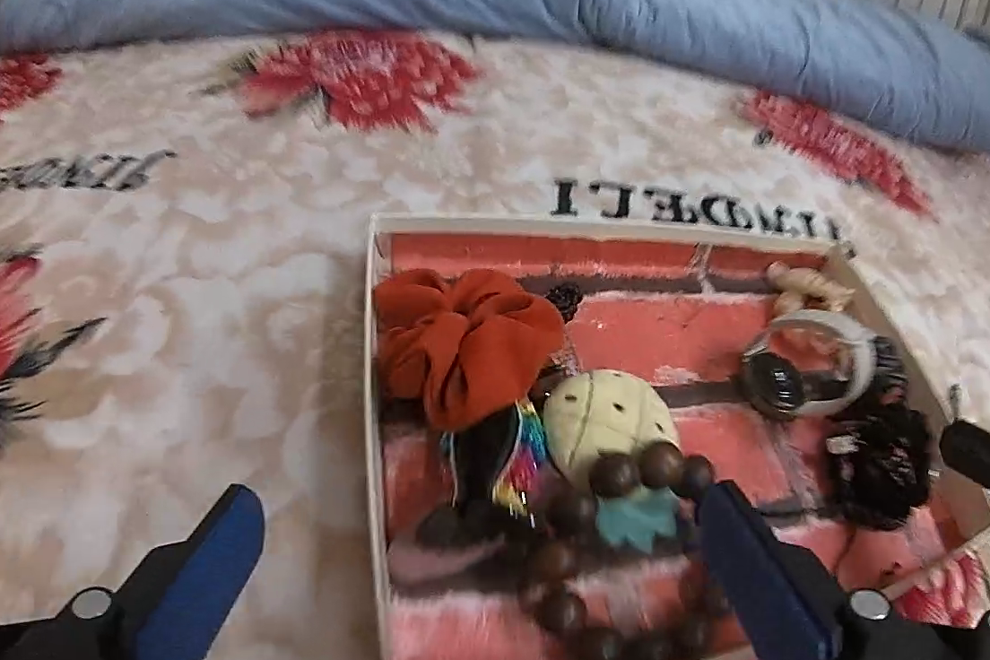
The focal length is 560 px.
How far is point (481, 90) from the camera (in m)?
0.515
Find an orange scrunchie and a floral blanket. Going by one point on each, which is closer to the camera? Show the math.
Orange scrunchie: at (466, 346), depth ≈ 20.6 cm
Floral blanket: at (73, 310), depth ≈ 26.6 cm
Compare the depths: 20.6 < 26.6
Closer to the camera: orange scrunchie
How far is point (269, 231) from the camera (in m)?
0.328
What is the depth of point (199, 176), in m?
0.368
